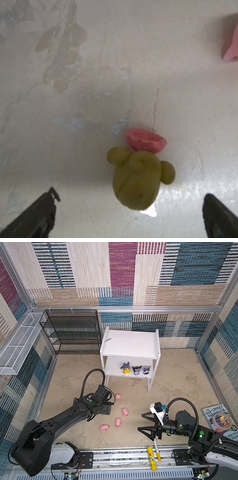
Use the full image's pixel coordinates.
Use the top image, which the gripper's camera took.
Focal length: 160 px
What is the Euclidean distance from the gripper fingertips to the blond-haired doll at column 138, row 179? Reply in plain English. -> Distance is 0.019 m.
